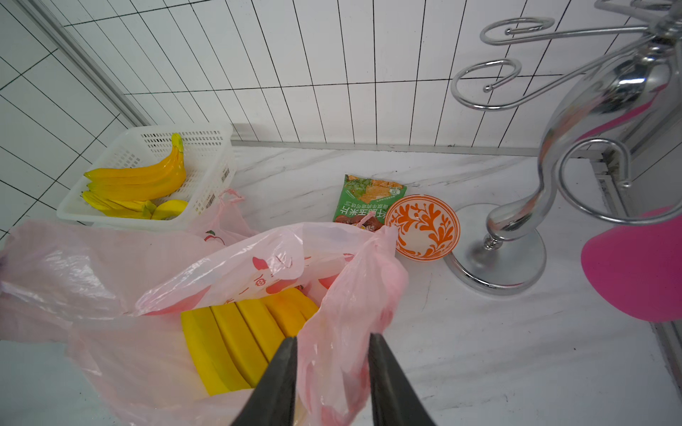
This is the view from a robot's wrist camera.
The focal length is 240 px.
Query: Toward the chrome rack near column 591, row 129: must the yellow banana near column 236, row 338 shift left or right in the frame?
Result: Right.
Query: Which way along the left-right axis of the frame is the orange-patterned bowl near column 423, row 226 from the hand?
Result: Right.
Query: To get the orange-patterned bowl near column 423, row 226 to the yellow banana near column 236, row 338, which way does it have to go in the frame: down or up?
Result: Down.
